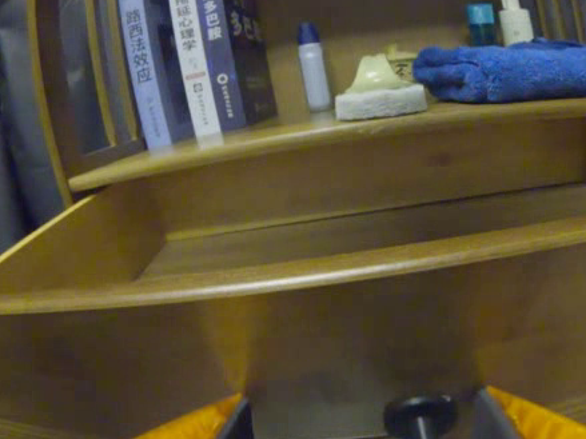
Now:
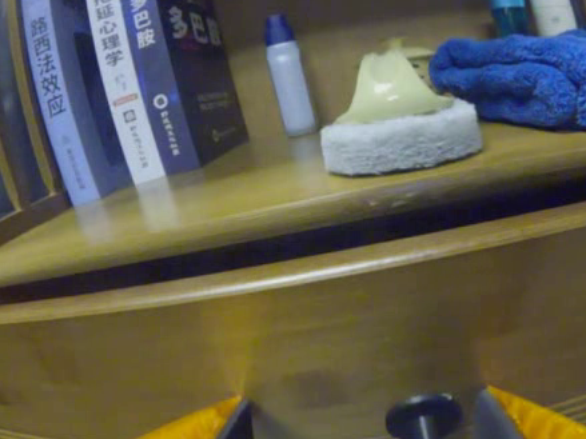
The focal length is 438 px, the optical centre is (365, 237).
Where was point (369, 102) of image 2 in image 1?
[362, 82]
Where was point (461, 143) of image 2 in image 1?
[412, 104]
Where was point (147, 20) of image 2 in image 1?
[216, 20]
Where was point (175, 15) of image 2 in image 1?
[234, 17]
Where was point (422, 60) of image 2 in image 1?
[409, 61]
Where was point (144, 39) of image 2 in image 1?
[213, 34]
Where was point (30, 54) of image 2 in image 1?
[125, 35]
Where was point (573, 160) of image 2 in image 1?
[484, 120]
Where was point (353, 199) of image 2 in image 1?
[350, 130]
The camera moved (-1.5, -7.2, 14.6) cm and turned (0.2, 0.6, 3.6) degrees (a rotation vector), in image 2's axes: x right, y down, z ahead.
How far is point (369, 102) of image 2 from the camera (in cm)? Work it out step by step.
Same point in image 1: (362, 82)
Lens distortion: too large to triangulate
Estimated depth ~ 18.6 cm
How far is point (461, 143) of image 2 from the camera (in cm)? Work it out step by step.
Same point in image 1: (412, 104)
Lens distortion: too large to triangulate
Estimated depth ~ 18.3 cm
